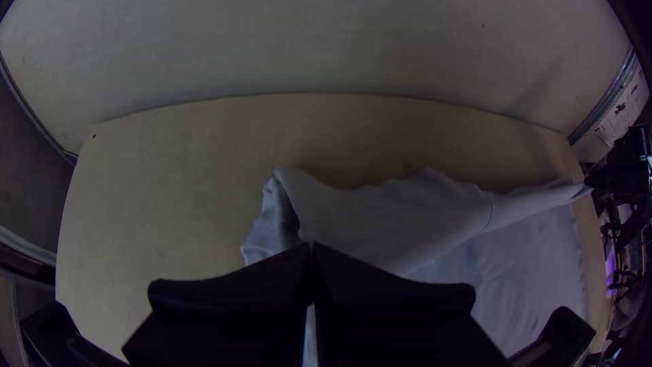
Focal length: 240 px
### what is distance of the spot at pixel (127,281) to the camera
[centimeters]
16.5 cm

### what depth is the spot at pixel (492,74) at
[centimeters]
27.7 cm

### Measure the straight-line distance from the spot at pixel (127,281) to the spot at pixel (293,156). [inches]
8.8 in

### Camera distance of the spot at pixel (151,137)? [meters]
0.246 m

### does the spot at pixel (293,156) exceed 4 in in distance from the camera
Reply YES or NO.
YES

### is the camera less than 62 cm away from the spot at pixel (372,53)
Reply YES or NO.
YES

